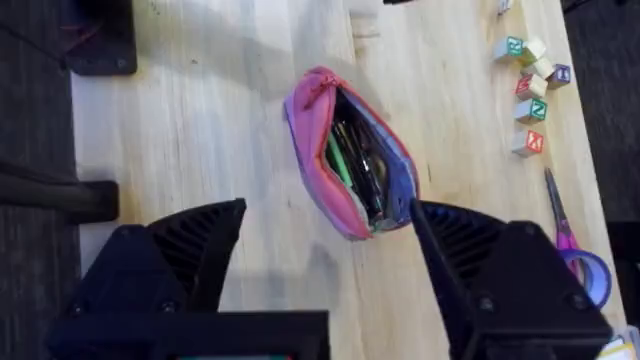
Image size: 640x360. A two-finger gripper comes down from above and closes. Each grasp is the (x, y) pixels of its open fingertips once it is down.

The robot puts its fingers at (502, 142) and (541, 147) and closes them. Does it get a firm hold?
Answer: Yes

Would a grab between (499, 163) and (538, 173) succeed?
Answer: No

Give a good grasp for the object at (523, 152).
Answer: [[520, 164], [527, 127]]

